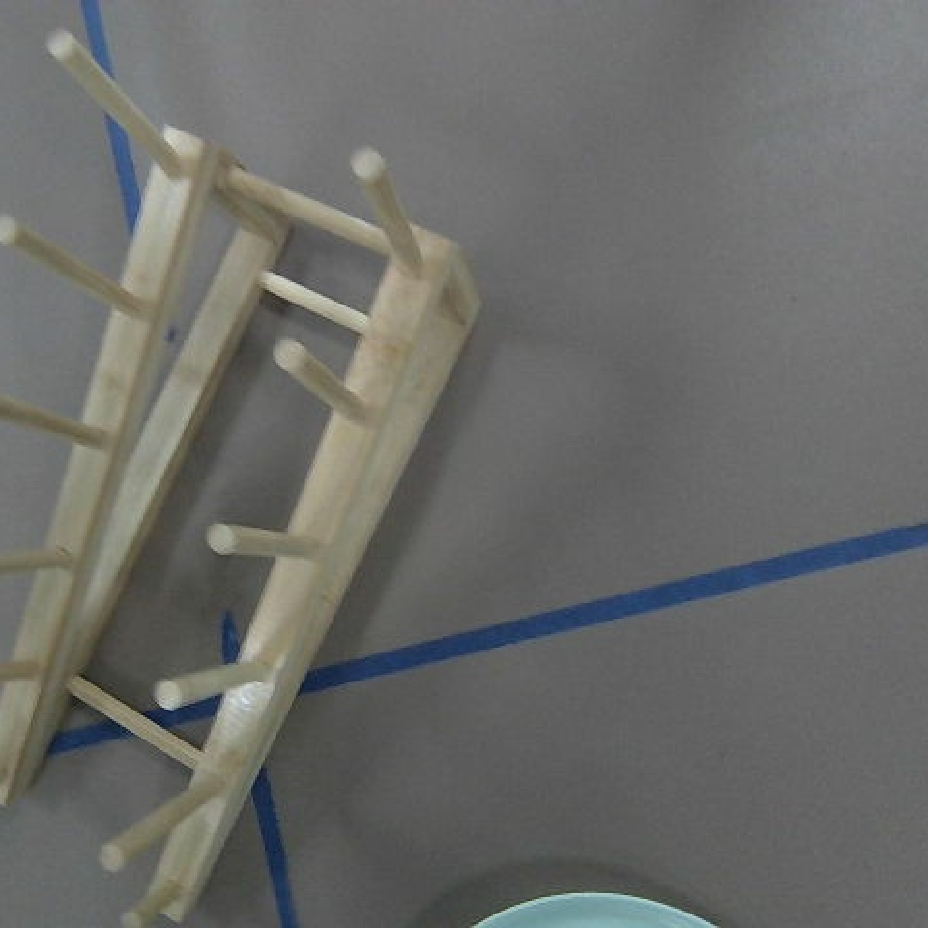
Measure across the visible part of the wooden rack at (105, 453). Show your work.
Real size ≈ 30.8 cm
Edge pixels: (28, 783), (261, 179)
Apparent size = √((261 − 28)² + (783 − 179)²) = 647 px
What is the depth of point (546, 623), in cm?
39.0
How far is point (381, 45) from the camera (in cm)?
43.9
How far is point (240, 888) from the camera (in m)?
0.409
